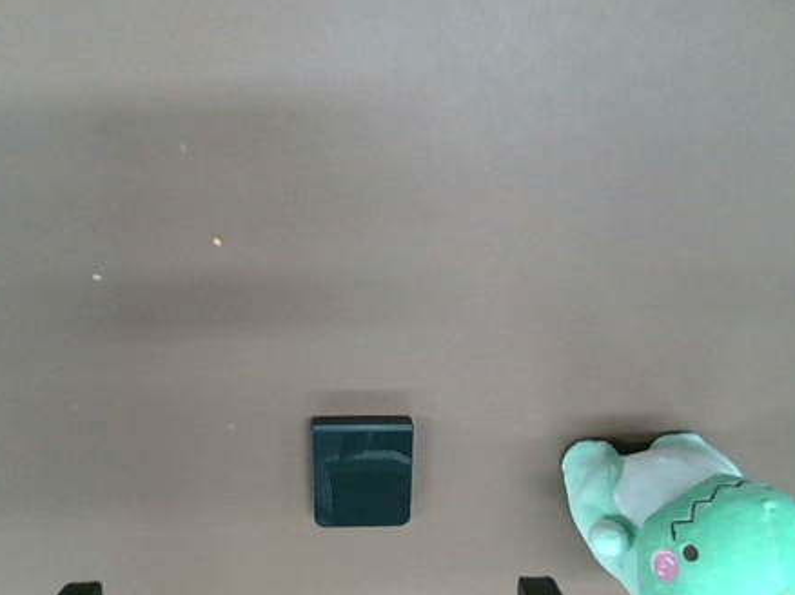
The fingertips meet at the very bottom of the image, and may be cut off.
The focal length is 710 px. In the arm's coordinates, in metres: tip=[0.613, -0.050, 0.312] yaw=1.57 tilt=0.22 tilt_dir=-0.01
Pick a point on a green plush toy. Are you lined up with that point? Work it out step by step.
Green plush toy: pixel (730, 570)
Where the gripper would land: (336, 268)
Error right in the image ≈ 0.199 m
Error up in the image ≈ -0.121 m
Image right, in the arm's axes = (cos(yaw), sin(yaw)) = (cos(1.57), sin(1.57)) = (0.001, 1.000)
Image up, in the arm's axes = (-sin(yaw), cos(yaw)) = (-1.000, 0.001)
Move = error right × image right + error up × image up = 0.199 × (0.001, 1.000) + (-0.121) × (-1.000, 0.001) = (0.121, 0.199) m
Goal = tip + move = (0.613, -0.050) + (0.121, 0.199) = (0.734, 0.149) m
Distance to move = √(0.121² + 0.199²) = 0.233 m
Lined up (within 0.02 m)? 0.233 ≥ 0.02, so no
